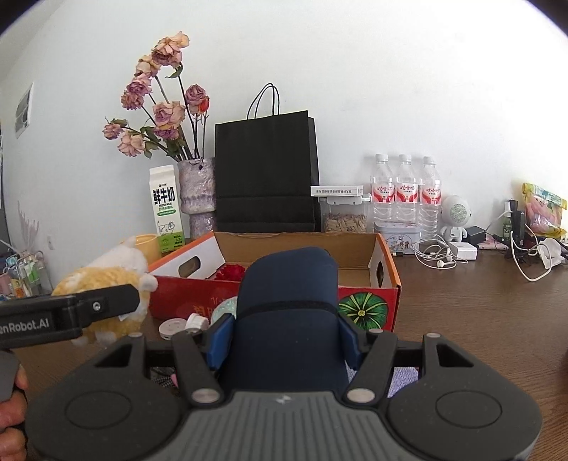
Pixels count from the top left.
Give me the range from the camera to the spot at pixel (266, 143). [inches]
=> 23.1 in
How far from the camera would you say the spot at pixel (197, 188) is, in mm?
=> 654 mm
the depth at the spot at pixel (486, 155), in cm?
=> 53.1 cm
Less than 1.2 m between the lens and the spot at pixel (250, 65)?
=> yes
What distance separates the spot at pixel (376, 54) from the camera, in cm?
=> 52.7 cm
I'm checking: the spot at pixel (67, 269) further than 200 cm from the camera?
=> no
